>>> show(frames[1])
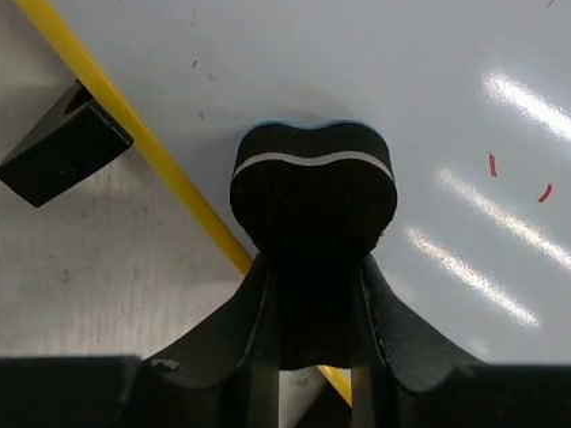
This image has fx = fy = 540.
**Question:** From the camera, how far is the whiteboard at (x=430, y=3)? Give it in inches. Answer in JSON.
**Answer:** {"value_in": 4.7}

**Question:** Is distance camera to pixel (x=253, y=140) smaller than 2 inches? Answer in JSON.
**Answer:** {"value": false}

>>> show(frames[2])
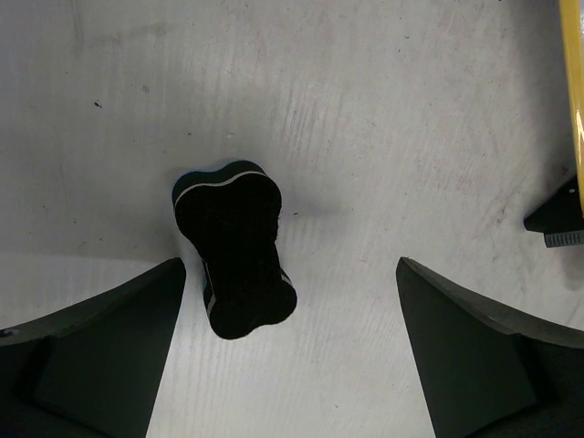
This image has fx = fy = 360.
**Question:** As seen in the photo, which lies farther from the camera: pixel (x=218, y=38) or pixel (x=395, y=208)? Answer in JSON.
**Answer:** {"value": "pixel (x=395, y=208)"}

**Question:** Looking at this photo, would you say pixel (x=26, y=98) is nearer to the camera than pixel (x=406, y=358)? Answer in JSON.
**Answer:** {"value": true}

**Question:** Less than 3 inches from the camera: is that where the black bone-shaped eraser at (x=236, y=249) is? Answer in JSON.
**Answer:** {"value": false}

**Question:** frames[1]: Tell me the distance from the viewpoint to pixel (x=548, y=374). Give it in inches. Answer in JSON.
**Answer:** {"value_in": 1.3}

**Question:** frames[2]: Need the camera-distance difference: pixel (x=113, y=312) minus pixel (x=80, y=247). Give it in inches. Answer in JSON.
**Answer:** {"value_in": -1.8}

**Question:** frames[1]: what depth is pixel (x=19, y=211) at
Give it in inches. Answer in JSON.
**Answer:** {"value_in": 5.7}

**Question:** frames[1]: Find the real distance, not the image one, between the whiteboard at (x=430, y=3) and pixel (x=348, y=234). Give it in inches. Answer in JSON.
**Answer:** {"value_in": 2.3}

